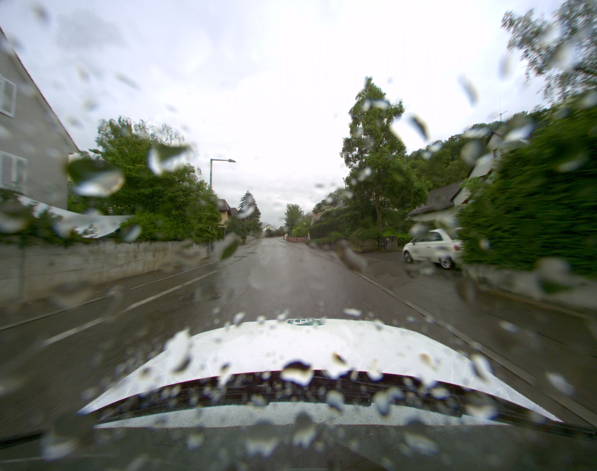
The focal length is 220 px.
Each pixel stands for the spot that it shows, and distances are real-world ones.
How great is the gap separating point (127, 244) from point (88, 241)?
6.77 ft

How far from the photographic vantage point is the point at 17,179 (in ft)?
28.1

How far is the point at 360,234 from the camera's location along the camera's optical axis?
57.6 ft

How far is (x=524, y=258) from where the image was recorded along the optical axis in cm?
480

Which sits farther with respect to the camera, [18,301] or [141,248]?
[141,248]

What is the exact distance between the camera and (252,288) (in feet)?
22.4

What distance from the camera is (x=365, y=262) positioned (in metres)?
11.3

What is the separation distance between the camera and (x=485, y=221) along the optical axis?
556cm

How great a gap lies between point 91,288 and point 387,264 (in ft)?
36.3

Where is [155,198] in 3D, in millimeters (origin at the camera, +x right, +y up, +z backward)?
(-7232, 1739, -10981)

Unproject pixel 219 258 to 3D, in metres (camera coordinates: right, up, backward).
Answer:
(-6.59, -1.90, -17.76)

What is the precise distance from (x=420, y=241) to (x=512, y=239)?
4657 mm

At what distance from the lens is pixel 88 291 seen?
6.76 meters

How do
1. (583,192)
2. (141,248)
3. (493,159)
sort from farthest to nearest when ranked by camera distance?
(141,248) > (493,159) > (583,192)

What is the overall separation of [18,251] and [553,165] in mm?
11287

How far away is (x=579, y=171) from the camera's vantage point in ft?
11.8

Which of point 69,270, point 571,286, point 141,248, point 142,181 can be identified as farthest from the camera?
point 142,181

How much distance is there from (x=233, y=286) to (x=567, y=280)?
7.64 m

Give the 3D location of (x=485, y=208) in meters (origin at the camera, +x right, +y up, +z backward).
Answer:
(4.69, 0.66, -5.73)

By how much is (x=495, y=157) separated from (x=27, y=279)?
11930 millimetres

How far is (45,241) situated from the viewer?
592cm

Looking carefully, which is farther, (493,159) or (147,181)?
(147,181)

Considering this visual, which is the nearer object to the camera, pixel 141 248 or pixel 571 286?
pixel 571 286
